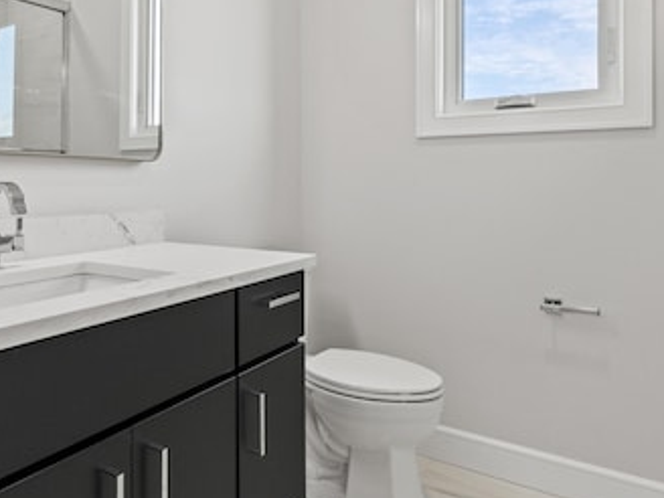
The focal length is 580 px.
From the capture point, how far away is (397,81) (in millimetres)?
2281

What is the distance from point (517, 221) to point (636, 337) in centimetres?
48

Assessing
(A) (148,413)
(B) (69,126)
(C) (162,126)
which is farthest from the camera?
(C) (162,126)

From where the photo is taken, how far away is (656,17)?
6.21 ft

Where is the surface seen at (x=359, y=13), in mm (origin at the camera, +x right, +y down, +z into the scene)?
(103, -960, 2328)

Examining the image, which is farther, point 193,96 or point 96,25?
point 193,96

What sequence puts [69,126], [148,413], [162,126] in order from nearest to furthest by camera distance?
[148,413], [69,126], [162,126]

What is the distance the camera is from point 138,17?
5.31 feet

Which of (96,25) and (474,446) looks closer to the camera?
(96,25)

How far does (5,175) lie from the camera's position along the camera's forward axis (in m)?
1.30

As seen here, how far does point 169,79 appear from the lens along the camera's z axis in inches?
69.1

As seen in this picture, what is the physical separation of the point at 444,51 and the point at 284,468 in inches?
62.1

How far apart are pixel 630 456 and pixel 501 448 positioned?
0.38m

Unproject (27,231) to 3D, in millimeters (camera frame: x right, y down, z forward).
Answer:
(-743, -39, 1326)

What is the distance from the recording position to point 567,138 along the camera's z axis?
6.71 ft

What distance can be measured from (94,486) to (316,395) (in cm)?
102

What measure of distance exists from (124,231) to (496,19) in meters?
1.56

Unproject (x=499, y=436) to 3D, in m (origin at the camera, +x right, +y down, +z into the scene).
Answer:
(0.56, 0.64, 2.27)

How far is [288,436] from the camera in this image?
1484mm

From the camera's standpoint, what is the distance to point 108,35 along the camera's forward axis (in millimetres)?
1522

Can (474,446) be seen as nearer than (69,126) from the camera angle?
No

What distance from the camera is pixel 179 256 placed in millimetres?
1481

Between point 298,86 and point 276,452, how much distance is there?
1.57 m
